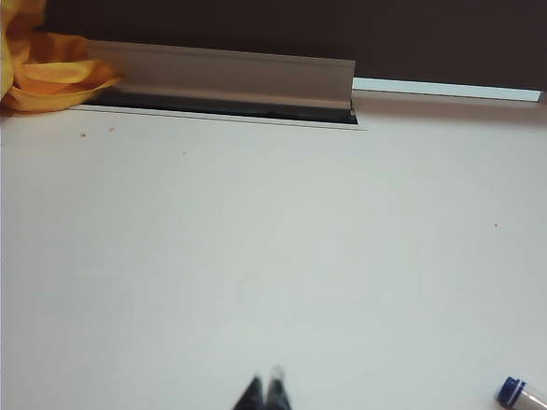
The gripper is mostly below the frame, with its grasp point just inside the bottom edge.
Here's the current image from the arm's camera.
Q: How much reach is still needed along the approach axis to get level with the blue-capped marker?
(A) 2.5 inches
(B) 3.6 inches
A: B
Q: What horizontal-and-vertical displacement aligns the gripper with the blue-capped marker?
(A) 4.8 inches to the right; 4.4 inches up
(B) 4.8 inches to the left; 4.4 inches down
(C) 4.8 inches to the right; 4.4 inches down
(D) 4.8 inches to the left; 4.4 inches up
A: C
